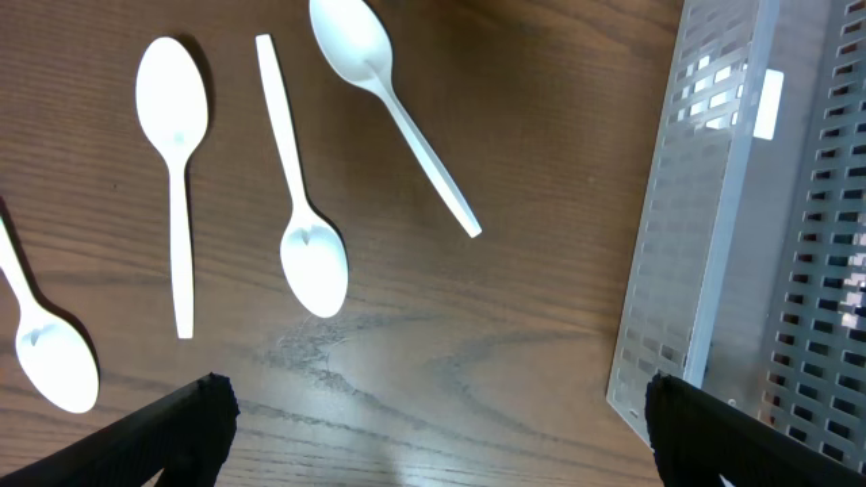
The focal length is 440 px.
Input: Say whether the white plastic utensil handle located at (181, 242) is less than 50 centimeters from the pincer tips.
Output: yes
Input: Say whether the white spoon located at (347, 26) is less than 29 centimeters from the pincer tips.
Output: yes
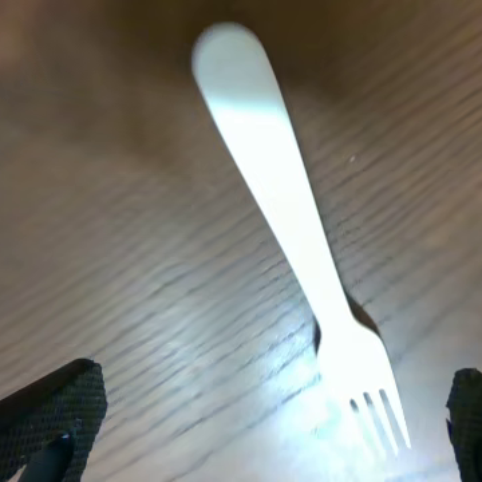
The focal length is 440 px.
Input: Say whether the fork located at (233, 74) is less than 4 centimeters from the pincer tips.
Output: no
